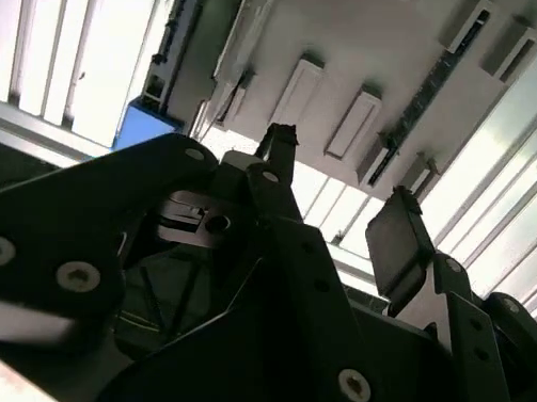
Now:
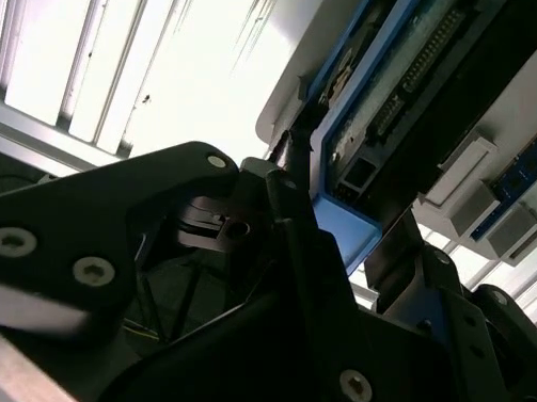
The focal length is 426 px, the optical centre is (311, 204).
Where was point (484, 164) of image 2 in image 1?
[373, 117]
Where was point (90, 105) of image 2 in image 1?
[34, 84]
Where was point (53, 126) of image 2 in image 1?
[5, 102]
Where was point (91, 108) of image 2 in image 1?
[35, 87]
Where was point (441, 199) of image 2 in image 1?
[341, 151]
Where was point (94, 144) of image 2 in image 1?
[41, 117]
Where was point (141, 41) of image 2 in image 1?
[69, 25]
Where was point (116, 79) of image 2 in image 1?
[53, 60]
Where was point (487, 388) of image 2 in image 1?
on the gripper
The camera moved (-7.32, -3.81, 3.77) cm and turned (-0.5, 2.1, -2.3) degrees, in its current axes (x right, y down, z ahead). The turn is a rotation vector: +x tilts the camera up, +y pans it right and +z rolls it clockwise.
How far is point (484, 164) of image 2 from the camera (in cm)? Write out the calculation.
In image 1: (373, 117)
Lens distortion: small
Corrected for the turn = (373, 117) rotated by (0.5, -2.1, 2.3) degrees = (361, 116)
Shift in x = 361 - 484 = -123 px
Pixels from centre = 361 - 311 = 50 px
Depth = (focal length * move right - pixels from centre * move ahead) / shift = (426 * (-7.32) - 50 * 3.77) / (-123) = (-3118.32 - 188.5) / (-123) = -3306.82 / (-123) = 26.9 cm
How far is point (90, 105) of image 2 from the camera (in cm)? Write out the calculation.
In image 1: (34, 84)
Lens distortion: small
Corrected for the turn = (34, 84) rotated by (0.5, -2.1, 2.3) degrees = (16, 65)
Shift in x = 16 - 90 = -74 px
Pixels from centre = 16 - 311 = -295 px
Depth = (focal length * move right - pixels from centre * move ahead) / shift = (426 * (-7.32) - (-295) * 3.77) / (-74) = (-3118.32 - (-1112.15)) / (-74) = -2006.17 / (-74) = 27.1 cm
